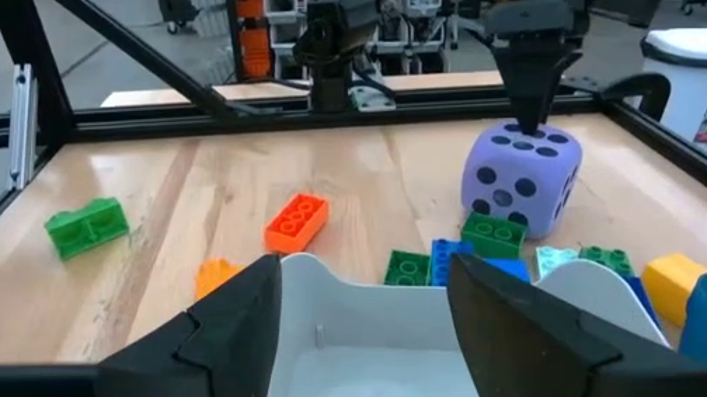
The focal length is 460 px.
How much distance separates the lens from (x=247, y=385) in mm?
75

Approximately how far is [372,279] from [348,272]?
20mm

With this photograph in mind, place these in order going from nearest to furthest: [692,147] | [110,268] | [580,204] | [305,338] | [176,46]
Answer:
[305,338] < [110,268] < [580,204] < [692,147] < [176,46]

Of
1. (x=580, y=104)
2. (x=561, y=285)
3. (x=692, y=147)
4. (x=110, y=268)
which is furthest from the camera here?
(x=580, y=104)

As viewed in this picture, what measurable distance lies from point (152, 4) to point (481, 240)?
499.6cm

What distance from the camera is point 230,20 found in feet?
7.86

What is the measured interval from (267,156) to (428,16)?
177.5 centimetres

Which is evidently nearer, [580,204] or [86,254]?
[86,254]

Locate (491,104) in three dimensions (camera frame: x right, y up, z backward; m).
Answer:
(0.183, 0.126, -0.622)

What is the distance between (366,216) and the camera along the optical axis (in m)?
0.44

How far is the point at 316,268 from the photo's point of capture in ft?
0.90

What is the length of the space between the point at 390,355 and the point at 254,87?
0.53 metres

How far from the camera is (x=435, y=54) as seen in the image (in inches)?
86.24

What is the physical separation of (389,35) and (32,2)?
73.55 inches

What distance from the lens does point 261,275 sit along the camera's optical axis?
0.291ft

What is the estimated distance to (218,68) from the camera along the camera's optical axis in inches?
102.29

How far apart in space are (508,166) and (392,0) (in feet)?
6.25

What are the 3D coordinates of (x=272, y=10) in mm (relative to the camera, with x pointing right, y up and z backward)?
(-433, 999, -2366)

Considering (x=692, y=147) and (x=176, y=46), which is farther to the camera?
(x=176, y=46)

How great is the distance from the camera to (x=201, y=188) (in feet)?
1.57

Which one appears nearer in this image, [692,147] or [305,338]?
[305,338]

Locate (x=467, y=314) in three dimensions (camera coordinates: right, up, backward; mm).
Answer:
(23, -24, -95)

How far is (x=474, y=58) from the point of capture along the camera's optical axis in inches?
124.96
